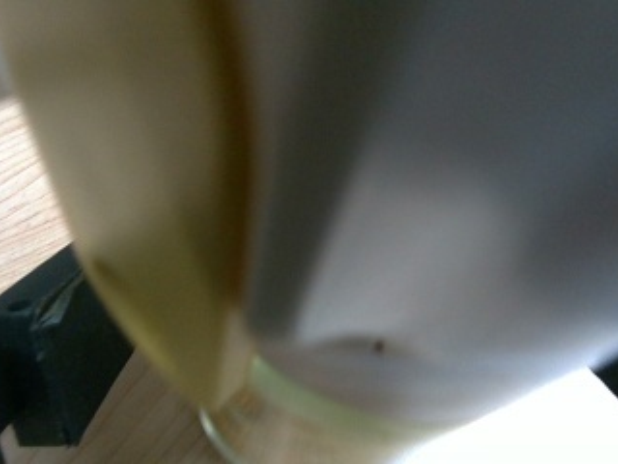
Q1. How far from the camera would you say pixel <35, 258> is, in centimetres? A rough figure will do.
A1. approx. 13 centimetres

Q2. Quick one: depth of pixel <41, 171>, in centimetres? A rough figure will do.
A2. approx. 15 centimetres

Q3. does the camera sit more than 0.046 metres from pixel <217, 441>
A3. yes

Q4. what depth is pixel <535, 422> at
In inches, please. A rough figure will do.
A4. approx. 5 inches

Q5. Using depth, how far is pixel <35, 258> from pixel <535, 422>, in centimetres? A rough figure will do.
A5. approx. 16 centimetres

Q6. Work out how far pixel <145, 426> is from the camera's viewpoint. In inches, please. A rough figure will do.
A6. approx. 4 inches

